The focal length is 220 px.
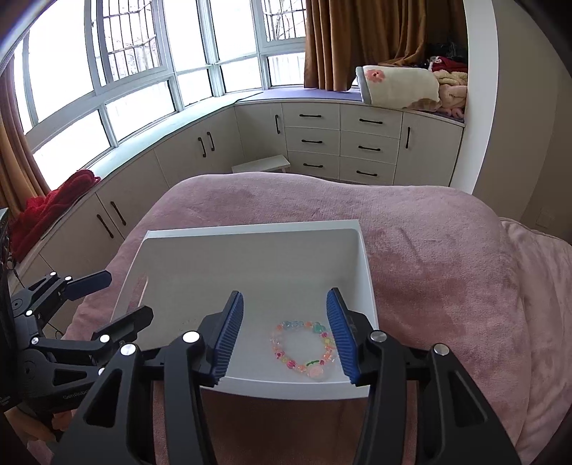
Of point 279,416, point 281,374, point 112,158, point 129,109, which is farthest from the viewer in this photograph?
point 129,109

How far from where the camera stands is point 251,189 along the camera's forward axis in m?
0.444

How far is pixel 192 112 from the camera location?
1.247 m

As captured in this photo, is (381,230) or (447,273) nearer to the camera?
(447,273)

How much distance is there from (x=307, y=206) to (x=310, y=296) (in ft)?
0.547

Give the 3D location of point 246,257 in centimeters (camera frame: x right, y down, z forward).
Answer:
(-5.1, 2.5, 28.0)

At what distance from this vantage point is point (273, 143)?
4.516ft

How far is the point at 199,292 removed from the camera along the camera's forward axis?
1.038ft

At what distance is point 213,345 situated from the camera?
7.6 cm

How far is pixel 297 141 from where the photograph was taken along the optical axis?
130.7 cm

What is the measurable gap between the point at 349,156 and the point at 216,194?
3.383 ft

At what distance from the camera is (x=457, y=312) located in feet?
0.639

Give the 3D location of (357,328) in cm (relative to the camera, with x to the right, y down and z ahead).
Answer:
(3.1, 3.9, 8.6)

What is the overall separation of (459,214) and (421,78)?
0.963m

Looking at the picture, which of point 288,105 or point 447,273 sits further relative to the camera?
point 288,105

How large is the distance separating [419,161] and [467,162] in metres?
0.306

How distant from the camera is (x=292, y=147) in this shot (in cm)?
134.8

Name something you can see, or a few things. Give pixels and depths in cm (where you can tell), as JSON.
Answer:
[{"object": "white bin", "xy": [365, 250]}, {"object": "pink blanket", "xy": [447, 272], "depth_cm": 23.2}, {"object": "red cloth", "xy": [50, 204]}, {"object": "multicoloured bead bracelet", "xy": [304, 349]}]
